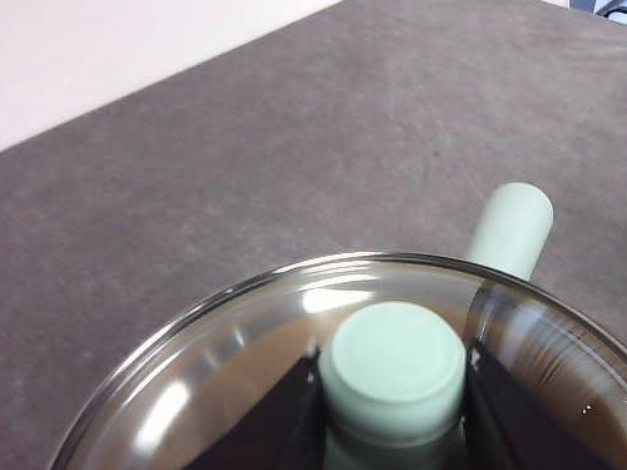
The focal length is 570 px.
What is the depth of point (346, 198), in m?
0.447
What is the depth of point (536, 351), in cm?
17.5
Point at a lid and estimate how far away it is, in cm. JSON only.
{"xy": [186, 387], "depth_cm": 16.3}
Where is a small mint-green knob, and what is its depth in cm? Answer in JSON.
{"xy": [391, 364], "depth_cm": 10.6}
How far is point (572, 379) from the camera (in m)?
0.169
